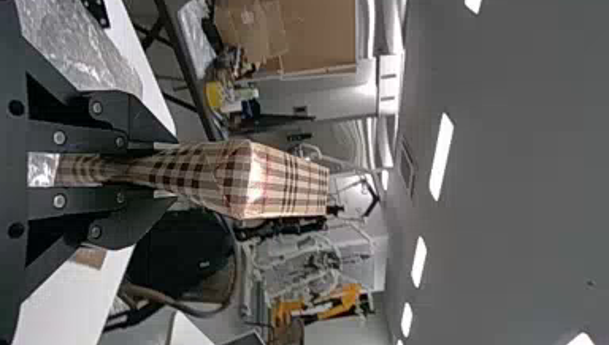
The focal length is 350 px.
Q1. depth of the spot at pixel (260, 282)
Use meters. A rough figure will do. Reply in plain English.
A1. 5.4 meters or so.

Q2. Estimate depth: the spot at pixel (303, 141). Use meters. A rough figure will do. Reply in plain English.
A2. The spot at pixel (303, 141) sits about 5.1 meters away.

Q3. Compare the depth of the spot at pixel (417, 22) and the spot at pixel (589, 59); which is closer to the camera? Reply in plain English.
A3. The spot at pixel (589, 59) is closest.

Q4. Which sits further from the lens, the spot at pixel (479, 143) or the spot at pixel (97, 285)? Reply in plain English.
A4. The spot at pixel (479, 143) is deeper.

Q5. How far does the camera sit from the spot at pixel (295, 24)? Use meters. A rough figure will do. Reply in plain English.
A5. 3.5 meters or so.

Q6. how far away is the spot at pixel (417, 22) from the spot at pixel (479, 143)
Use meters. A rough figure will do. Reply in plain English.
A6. Just about 1.9 meters.

